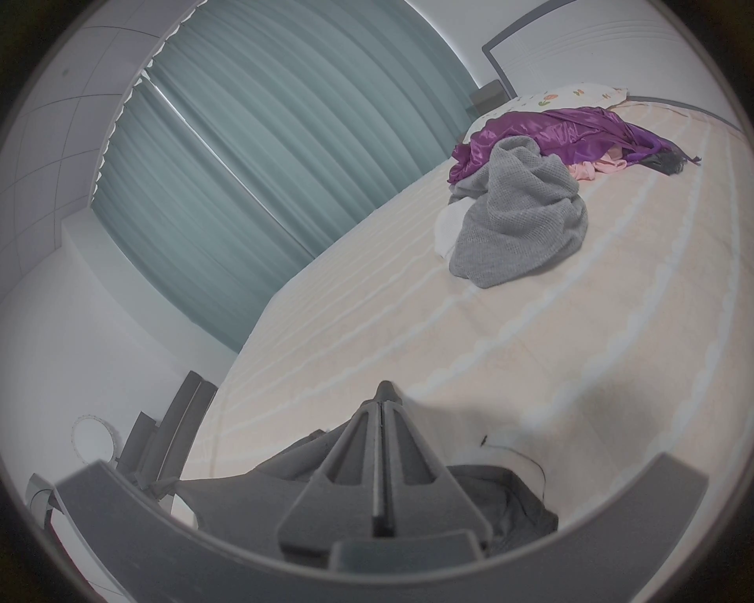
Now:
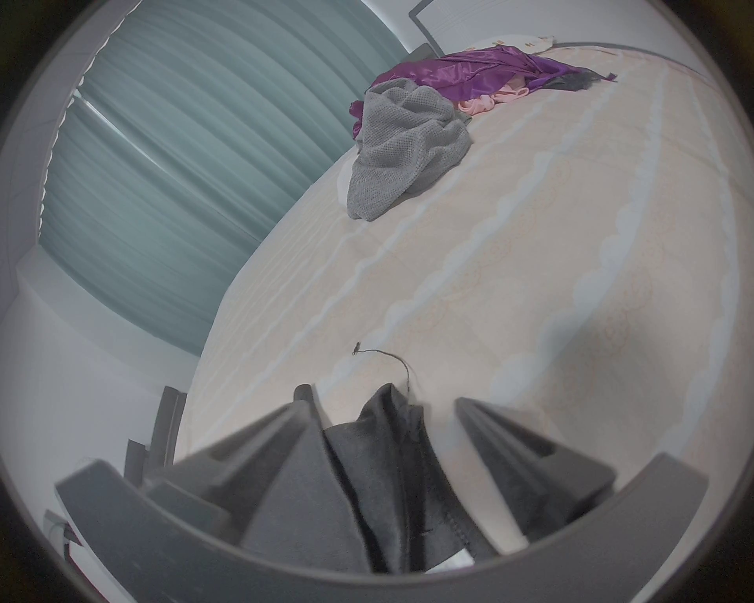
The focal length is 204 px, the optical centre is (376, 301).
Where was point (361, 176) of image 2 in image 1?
[475, 236]
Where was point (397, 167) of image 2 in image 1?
[523, 240]
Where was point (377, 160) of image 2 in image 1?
[501, 226]
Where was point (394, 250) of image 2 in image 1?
[523, 338]
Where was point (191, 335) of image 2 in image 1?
[226, 328]
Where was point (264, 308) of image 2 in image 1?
[334, 345]
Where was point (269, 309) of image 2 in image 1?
[342, 350]
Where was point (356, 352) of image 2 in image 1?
[484, 444]
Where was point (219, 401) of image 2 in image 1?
[266, 428]
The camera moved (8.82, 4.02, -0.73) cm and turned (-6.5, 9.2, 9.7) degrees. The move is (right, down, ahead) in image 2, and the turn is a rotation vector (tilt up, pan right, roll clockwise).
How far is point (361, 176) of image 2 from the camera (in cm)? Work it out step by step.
Match in image 1: (475, 236)
Lens distortion: too large to triangulate
Depth by eye ~ 24.1 cm
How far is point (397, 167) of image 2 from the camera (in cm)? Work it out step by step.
Match in image 1: (523, 240)
Lens distortion: too large to triangulate
Depth by eye ~ 20.8 cm
